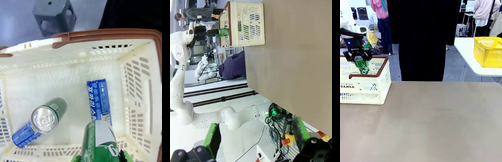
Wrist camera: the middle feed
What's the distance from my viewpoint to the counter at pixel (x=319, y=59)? 0.421 metres
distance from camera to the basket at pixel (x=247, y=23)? 0.713 metres
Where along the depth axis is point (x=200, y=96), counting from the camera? 1.617 metres
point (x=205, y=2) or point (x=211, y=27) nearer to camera Point (x=211, y=27)
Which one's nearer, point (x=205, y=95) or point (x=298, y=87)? Point (x=298, y=87)
